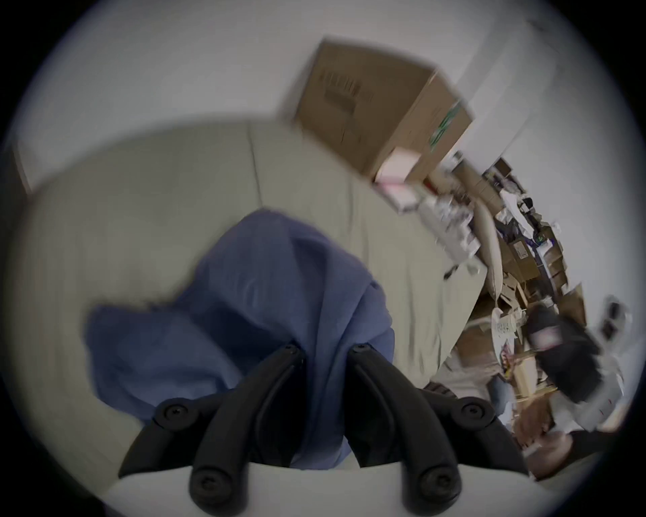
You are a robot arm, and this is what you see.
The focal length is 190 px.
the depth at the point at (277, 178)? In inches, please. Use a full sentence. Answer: The point at (277, 178) appears at a camera distance of 17.9 inches.
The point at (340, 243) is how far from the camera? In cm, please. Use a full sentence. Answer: The camera is separated from the point at (340, 243) by 40.6 centimetres.
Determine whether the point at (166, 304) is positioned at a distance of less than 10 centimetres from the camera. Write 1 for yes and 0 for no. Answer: 0
